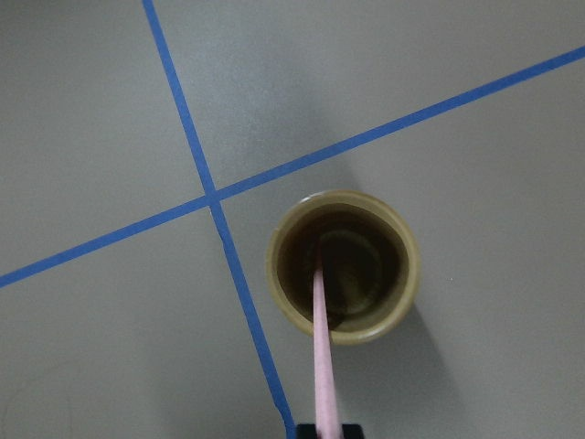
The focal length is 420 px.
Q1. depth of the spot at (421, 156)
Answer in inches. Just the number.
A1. 14.2

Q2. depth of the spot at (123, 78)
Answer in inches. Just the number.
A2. 16.2

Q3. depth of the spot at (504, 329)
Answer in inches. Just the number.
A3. 12.8

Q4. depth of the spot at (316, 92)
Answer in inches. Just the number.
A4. 15.2

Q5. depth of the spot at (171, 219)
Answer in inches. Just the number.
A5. 14.8

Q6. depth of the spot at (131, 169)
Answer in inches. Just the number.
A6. 15.4

